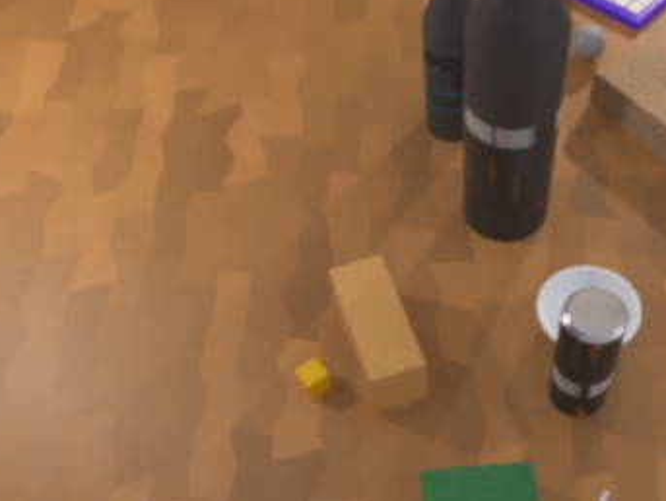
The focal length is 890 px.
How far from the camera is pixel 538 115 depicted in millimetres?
770

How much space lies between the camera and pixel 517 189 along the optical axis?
2.749ft

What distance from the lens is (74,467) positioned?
80.1 cm

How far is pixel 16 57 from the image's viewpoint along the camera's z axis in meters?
1.153

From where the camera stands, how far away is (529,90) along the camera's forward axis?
0.745 meters

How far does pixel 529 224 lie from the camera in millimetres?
884

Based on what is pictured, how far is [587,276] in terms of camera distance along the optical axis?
0.835m

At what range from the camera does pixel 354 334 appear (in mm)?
781
